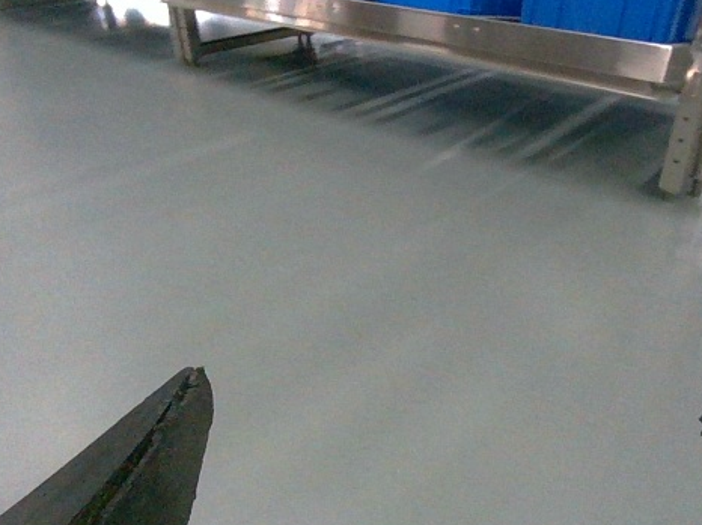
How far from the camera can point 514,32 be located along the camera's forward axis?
4.361 feet

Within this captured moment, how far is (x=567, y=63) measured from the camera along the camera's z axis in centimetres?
127.1

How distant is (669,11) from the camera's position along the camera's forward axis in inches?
44.86

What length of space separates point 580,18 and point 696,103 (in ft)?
1.01

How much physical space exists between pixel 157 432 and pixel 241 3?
2.08 meters

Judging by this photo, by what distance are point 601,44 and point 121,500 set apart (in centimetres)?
134.2

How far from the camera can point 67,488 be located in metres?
0.07

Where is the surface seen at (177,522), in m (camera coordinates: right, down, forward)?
(-0.027, 0.041, 0.096)

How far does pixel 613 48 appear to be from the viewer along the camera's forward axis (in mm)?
1194

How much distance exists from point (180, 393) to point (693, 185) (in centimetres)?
156.9

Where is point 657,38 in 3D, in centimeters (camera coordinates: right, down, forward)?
(61.3, -45.0, 116.8)

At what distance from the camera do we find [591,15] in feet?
4.07

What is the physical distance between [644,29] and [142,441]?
1.35 m

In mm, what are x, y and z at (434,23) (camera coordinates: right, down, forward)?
(205, -582, 1466)

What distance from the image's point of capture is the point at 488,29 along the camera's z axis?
1.37 m

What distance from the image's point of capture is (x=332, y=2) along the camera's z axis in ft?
5.49

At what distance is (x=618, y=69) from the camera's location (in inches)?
47.33
